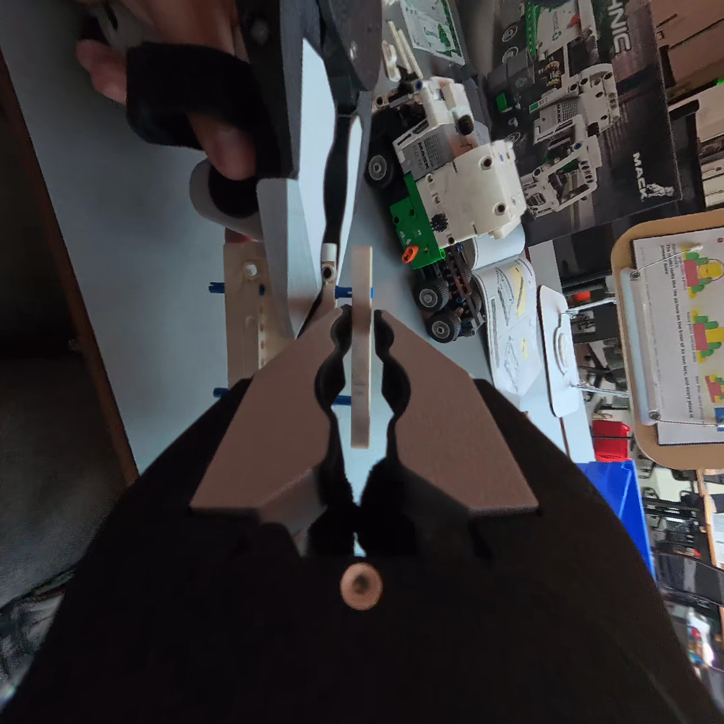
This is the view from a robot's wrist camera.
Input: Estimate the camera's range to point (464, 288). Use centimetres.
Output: 32.7 centimetres.
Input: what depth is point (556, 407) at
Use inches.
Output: 22.6 inches.
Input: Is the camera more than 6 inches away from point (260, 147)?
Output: No.
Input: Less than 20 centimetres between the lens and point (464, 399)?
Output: Yes.
